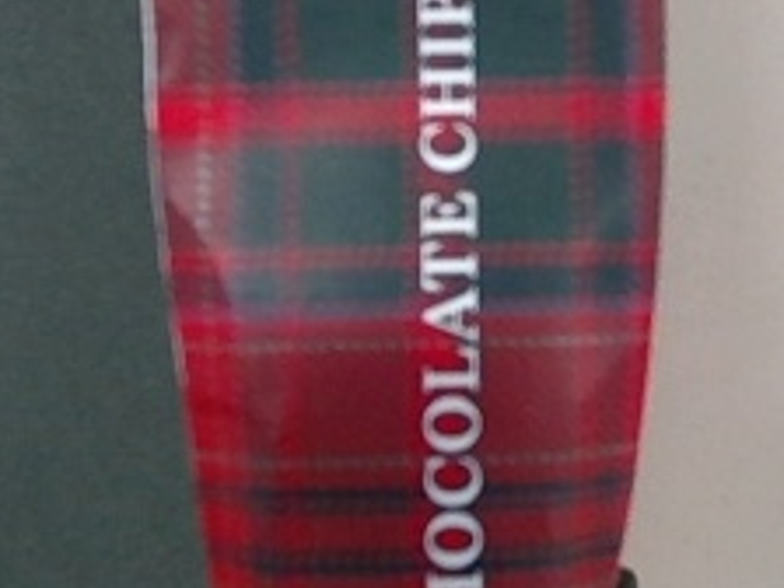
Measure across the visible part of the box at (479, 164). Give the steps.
Actual size ≈ 3.4 cm
Opposite edges: (152, 164), (663, 164)
Size in pixels = 663 - 152 = 511 px
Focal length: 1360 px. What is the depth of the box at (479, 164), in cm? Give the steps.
Depth = focal length × actual size / size in pixels = 1360 × 3.4 / 511 = 9.0 cm
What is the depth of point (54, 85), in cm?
20.6
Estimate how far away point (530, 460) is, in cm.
9.2
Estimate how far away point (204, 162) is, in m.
0.089
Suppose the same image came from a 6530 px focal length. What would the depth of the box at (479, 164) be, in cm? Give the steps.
Depth = focal length × actual size / size in pixels = 6530 × 3.4 / 511 = 43.4 cm
